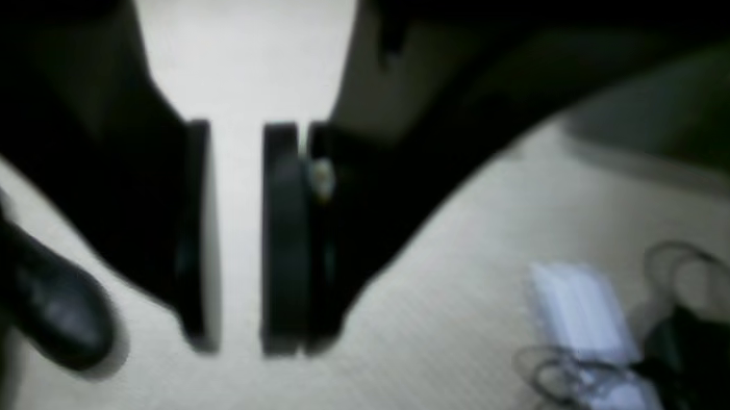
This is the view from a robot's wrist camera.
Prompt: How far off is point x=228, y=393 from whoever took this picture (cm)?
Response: about 56.7 centimetres

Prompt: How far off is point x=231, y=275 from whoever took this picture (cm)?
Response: about 67.1 centimetres

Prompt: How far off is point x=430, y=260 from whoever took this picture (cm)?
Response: about 68.9 centimetres

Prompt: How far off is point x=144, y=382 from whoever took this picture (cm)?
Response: about 57.0 centimetres

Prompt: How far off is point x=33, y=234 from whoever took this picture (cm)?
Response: about 68.7 centimetres

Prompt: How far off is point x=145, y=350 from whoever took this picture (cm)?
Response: about 59.7 centimetres

